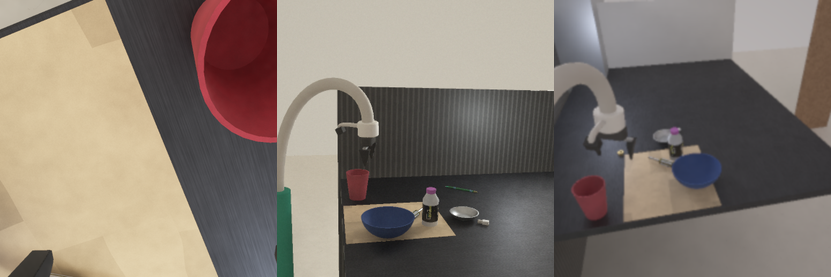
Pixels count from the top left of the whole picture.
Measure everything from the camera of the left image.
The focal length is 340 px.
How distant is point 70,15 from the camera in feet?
0.796

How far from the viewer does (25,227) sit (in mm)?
319

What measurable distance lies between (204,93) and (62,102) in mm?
140

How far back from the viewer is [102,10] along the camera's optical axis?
0.242 m

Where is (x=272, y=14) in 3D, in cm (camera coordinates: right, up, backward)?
(9.4, 8.6, -23.2)

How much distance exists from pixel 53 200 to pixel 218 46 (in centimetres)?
19.2

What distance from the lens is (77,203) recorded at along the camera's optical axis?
30.9cm

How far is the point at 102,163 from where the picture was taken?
0.293m

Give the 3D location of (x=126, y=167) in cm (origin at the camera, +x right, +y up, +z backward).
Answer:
(-1.1, -2.5, -29.5)

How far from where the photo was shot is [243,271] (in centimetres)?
35.1

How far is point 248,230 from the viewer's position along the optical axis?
0.327 m

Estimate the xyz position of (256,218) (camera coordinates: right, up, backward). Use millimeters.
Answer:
(114, -77, -322)

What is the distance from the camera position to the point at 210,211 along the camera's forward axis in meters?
0.317

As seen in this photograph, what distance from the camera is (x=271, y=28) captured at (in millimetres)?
240
